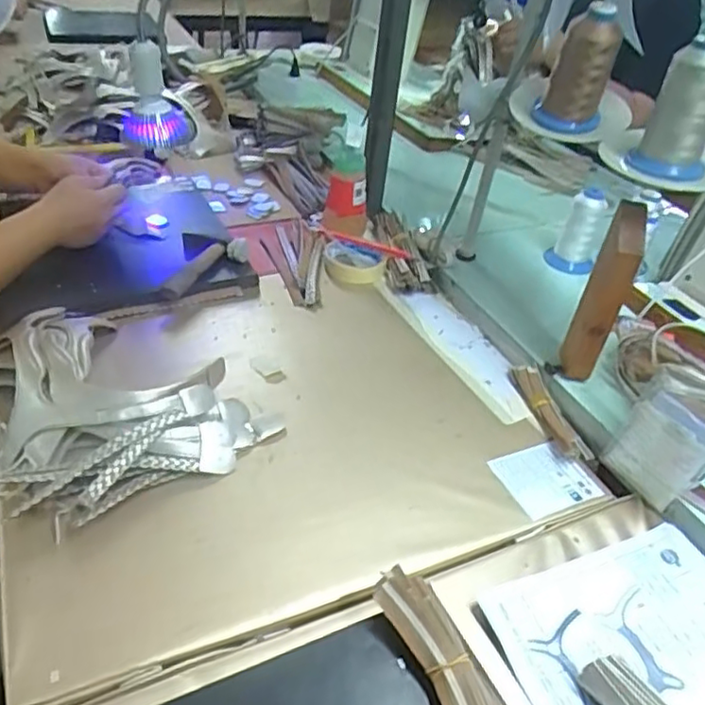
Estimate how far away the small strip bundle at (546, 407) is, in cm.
68.2
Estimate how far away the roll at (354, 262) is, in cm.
89.5
